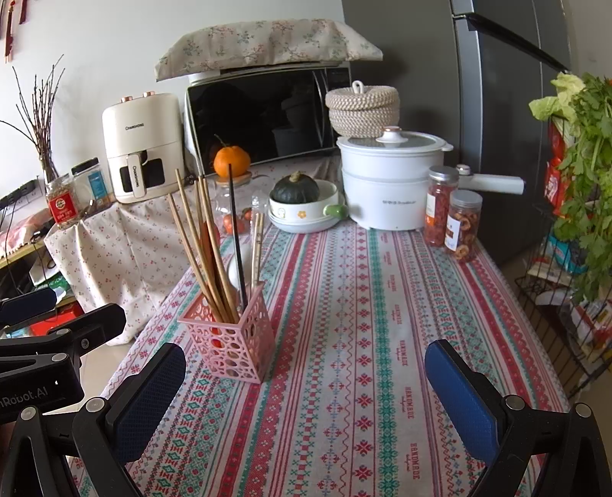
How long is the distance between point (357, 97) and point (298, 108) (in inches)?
9.84

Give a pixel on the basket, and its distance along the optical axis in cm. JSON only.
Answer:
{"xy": [230, 344], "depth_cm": 27.8}

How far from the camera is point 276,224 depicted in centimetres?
61.7

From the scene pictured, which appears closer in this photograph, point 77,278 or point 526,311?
point 526,311

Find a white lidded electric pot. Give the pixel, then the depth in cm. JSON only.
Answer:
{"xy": [390, 184], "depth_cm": 50.8}

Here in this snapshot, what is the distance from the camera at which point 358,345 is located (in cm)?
34.7

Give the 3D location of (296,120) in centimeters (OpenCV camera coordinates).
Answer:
(-3.0, -38.3, 72.7)

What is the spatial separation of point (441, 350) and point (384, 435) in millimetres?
202

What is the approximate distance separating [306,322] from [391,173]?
31.2 cm

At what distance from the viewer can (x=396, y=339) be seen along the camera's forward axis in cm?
34.6

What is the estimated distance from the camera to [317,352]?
0.347 meters

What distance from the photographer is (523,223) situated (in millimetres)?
880

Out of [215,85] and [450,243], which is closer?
[450,243]

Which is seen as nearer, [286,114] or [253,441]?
[253,441]

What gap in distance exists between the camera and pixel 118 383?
0.301 m

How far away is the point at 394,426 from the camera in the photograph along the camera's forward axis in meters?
0.242

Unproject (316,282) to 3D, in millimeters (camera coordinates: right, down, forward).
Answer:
(15, 42, 473)

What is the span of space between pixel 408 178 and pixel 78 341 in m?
0.532

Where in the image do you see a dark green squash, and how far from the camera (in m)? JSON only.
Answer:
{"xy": [297, 187], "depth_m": 0.587}

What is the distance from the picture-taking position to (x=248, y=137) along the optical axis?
693mm
